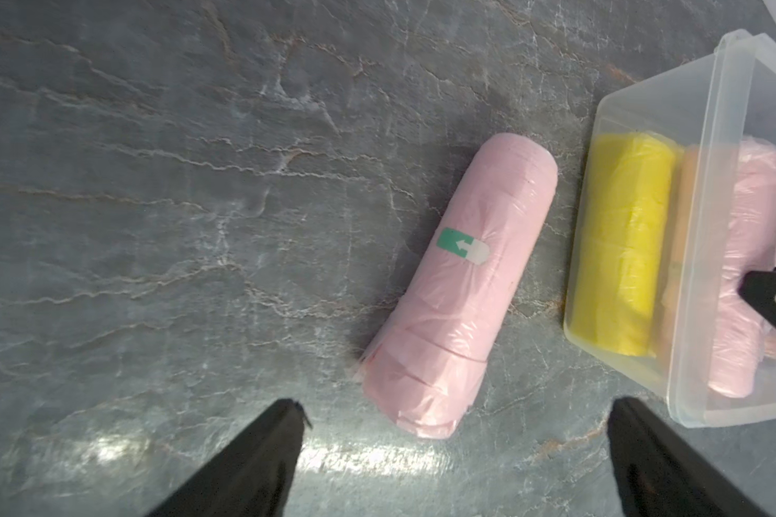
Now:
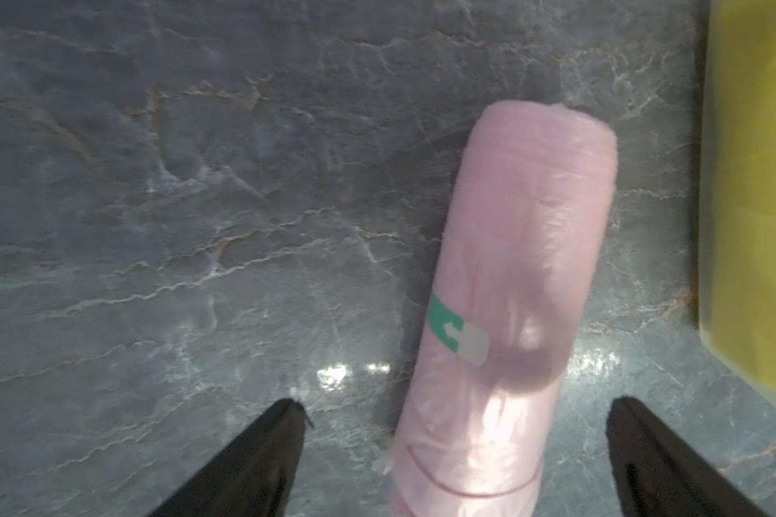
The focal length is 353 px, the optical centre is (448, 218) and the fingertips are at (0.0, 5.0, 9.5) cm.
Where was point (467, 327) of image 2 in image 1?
[476, 242]
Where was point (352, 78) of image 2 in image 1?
[418, 88]
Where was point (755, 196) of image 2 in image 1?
[604, 233]
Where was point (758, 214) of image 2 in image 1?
[604, 242]
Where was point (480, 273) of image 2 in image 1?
[491, 211]
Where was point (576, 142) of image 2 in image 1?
[545, 161]
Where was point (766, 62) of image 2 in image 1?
[614, 168]
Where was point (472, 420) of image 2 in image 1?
[469, 298]
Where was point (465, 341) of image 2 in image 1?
[473, 250]
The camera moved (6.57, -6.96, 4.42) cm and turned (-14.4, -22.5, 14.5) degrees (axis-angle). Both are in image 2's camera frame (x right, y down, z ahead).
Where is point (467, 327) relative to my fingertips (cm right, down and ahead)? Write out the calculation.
Match in image 1: (476, 242)
Lens distortion: small
With the camera's turn undone = (476, 242) rotated by (14.4, 22.5, -14.5) degrees = (623, 121)
Parallax in y = 121 - 327 = -206 px
Pixels from centre = 121 - 218 = -97 px
Depth = (focal length * move down - pixels from centre * move ahead) / parallax = (353 * (-6.96) - (-97) * 4.42) / (-206) = (-2456.88 - (-428.74)) / (-206) = -2028.14 / (-206) = 9.8 cm
Right of the camera = (x - centre x) * depth / focal length = (467 - 448) * 9.8 / 353 = 0.5 cm
Down from the camera = (y - centre y) * depth / focal length = (327 - 218) * 9.8 / 353 = 3.0 cm
From the fingertips = (right, down, depth) - fingertips = (0.5, 3.0, 9.8) - (0.0, 5.0, 9.5) = (0.5, -2.0, 0.3) cm
Would closing now pinch that exact spot? maybe
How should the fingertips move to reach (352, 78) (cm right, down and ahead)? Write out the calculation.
Match in image 1: (418, 88)
Lens distortion: small
With the camera's turn undone = (418, 88) rotated by (14.4, 22.5, -14.5) degrees = (514, -36)
Parallax in x = 514 - 352 = 162 px
Pixels from centre = 514 - 448 = 66 px
Depth = (focal length * move right - pixels from centre * move ahead) / parallax = (353 * 6.57 - 66 * 4.42) / 162 = (2319.21 - 291.72) / 162 = 2027.49 / 162 = 12.5 cm
Right of the camera: about -3.4 cm
Down from the camera: about -4.6 cm
From the fingertips = (right, down, depth) - fingertips = (-3.4, -4.6, 12.5) - (0.0, 5.0, 9.5) = (-3.4, -9.6, 3.0) cm
Would closing now pinch that exact spot? no
